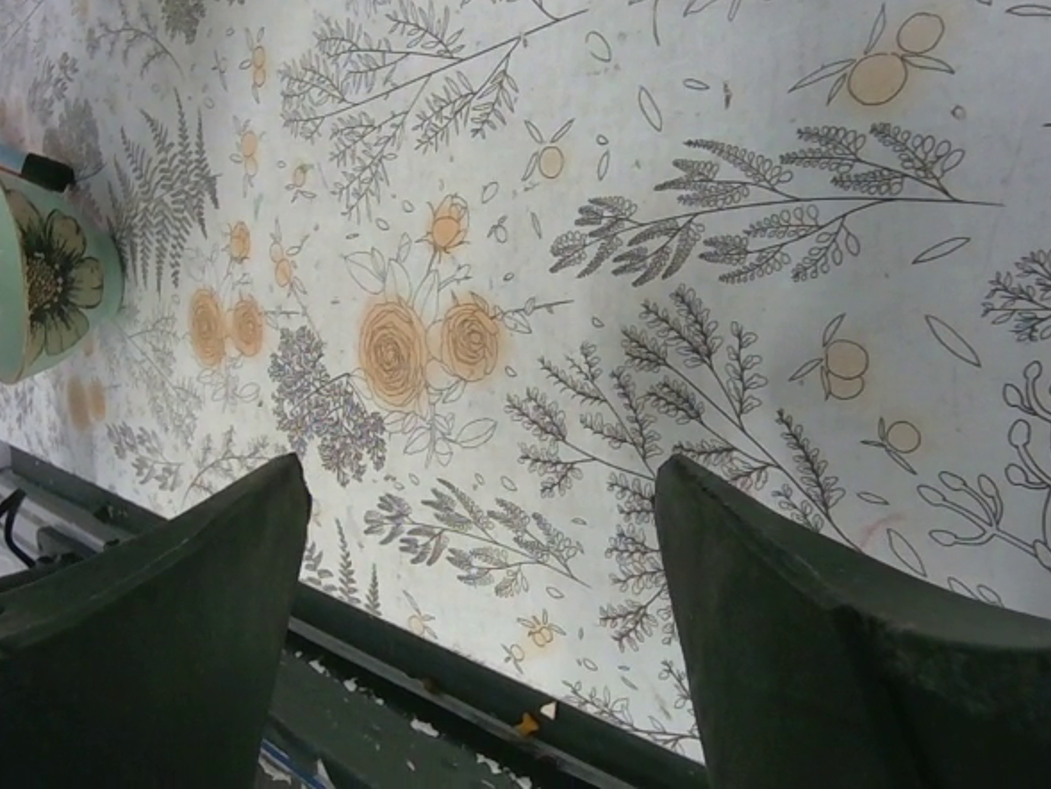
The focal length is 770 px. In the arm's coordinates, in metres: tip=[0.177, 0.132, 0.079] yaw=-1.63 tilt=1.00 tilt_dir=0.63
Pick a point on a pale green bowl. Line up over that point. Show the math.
Pale green bowl: pixel (43, 257)
Where the gripper would land: (688, 404)
Offset right in the image ≈ -0.341 m
Offset up in the image ≈ 0.037 m
Image right, in the arm's axes = (cos(yaw), sin(yaw)) = (cos(-1.63), sin(-1.63)) = (-0.059, -0.998)
Image up, in the arm's axes = (-sin(yaw), cos(yaw)) = (0.998, -0.059)
Move = offset right × image right + offset up × image up = -0.341 × (-0.059, -0.998) + 0.037 × (0.998, -0.059) = (0.057, 0.338) m
Target = tip + move = (0.177, 0.132) + (0.057, 0.338) = (0.234, 0.470) m
Distance to move = √(0.057² + 0.338²) = 0.343 m
Lined up before moving (within 0.02 m)? 0.343 ≥ 0.02, so no
